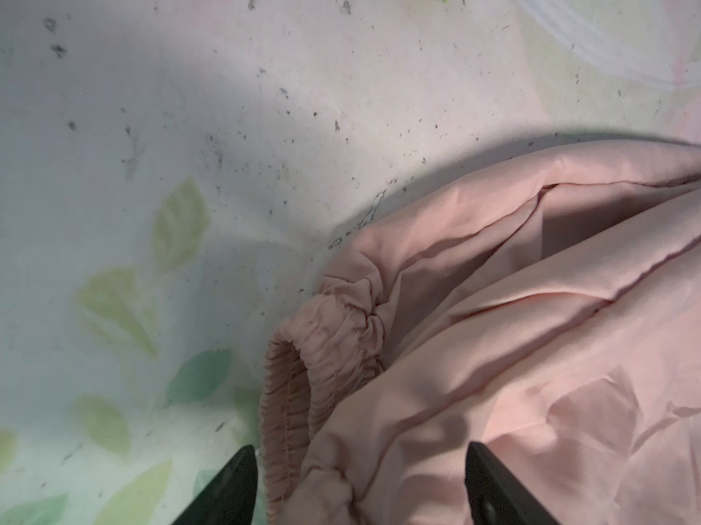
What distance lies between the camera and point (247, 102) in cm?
11.4

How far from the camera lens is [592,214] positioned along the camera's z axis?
0.551ft

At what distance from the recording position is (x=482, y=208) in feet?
0.45

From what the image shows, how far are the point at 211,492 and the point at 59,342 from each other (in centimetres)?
7.2

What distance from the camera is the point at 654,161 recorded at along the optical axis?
0.593 feet

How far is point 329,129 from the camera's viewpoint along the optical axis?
0.12m

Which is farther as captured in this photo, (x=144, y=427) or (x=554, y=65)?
(x=554, y=65)

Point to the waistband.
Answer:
(288, 399)

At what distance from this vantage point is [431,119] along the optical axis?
0.14 metres

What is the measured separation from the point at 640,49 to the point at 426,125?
182mm

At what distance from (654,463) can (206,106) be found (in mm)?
353

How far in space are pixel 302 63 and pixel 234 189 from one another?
2.09 inches

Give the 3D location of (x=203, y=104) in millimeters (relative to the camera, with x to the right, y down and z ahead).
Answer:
(-51, -51, 109)

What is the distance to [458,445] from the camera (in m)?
0.10

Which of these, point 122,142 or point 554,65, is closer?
point 122,142

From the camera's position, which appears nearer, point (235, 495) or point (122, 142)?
point (235, 495)

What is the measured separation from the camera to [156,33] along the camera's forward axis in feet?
0.34

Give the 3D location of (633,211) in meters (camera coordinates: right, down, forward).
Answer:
(0.175, -0.029, 0.177)
